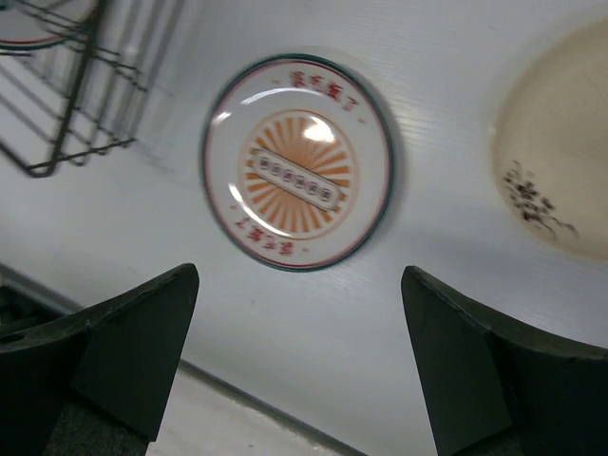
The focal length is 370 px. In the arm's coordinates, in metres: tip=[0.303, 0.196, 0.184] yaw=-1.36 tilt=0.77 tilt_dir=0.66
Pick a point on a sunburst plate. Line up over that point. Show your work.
Sunburst plate: at (296, 161)
Spot straight below the gripper: (387, 213)
Error right in the image ≈ -0.076 m
Error up in the image ≈ 0.041 m
Image right, in the arm's axes = (cos(yaw), sin(yaw)) = (cos(-1.36), sin(-1.36)) = (0.209, -0.978)
Image up, in the arm's axes = (-sin(yaw), cos(yaw)) = (0.978, 0.209)
Move = error right × image right + error up × image up = -0.076 × (0.209, -0.978) + 0.041 × (0.978, 0.209) = (0.024, 0.083) m
Goal = tip + move = (0.303, 0.196) + (0.024, 0.083) = (0.327, 0.279) m
Length of the move = √(0.024² + 0.083²) = 0.086 m
Lined up already (within 0.02 m)? 0.086 ≥ 0.02, so no
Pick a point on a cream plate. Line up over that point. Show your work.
Cream plate: at (556, 157)
Spot straight below the gripper: (387, 213)
Error right in the image ≈ 0.112 m
Error up in the image ≈ 0.047 m
Image right, in the arm's axes = (cos(yaw), sin(yaw)) = (cos(-1.36), sin(-1.36)) = (0.209, -0.978)
Image up, in the arm's axes = (-sin(yaw), cos(yaw)) = (0.978, 0.209)
Move = error right × image right + error up × image up = 0.112 × (0.209, -0.978) + 0.047 × (0.978, 0.209) = (0.069, -0.100) m
Goal = tip + move = (0.303, 0.196) + (0.069, -0.100) = (0.372, 0.096) m
Length of the move = √(0.069² + (-0.100)²) = 0.121 m
Lined up already (within 0.02 m)? 0.121 ≥ 0.02, so no
